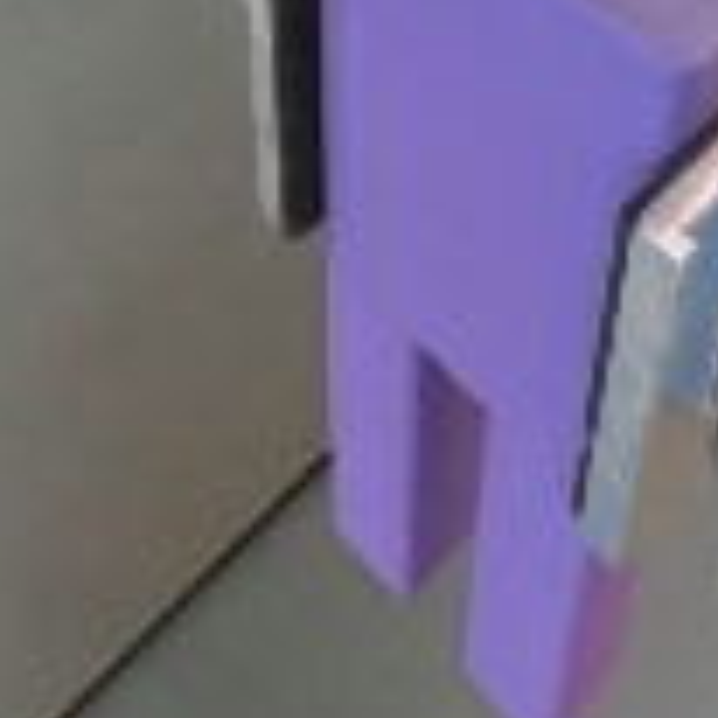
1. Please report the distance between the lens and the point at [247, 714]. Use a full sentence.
The estimated depth of the point at [247, 714] from the camera is 40.1 centimeters.
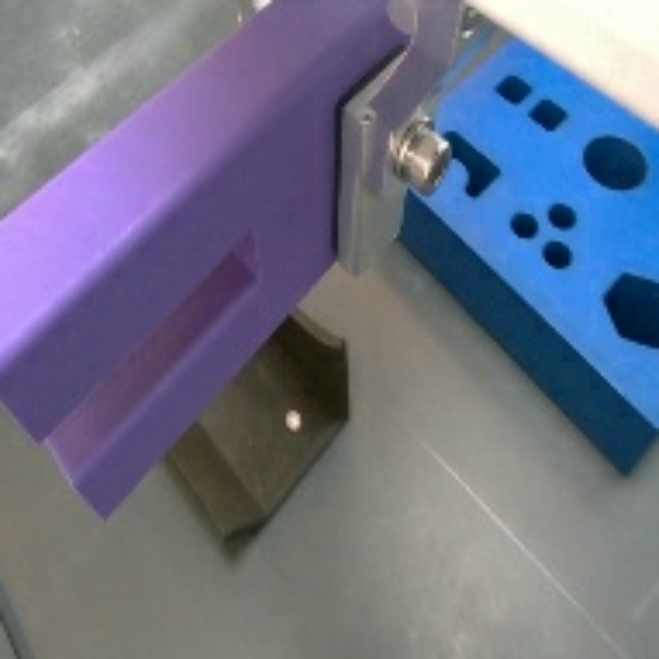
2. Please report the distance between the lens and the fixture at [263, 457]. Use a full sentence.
The estimated depth of the fixture at [263, 457] from the camera is 35.7 centimeters.
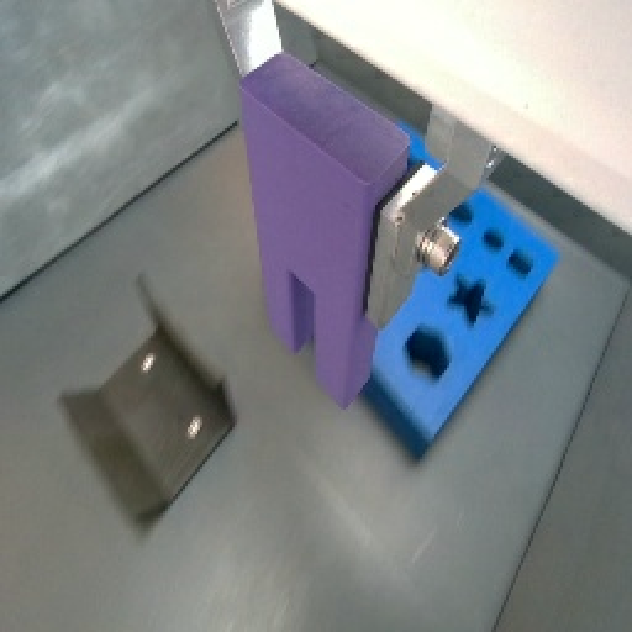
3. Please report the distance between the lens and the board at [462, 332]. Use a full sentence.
The estimated depth of the board at [462, 332] from the camera is 36.6 centimeters.
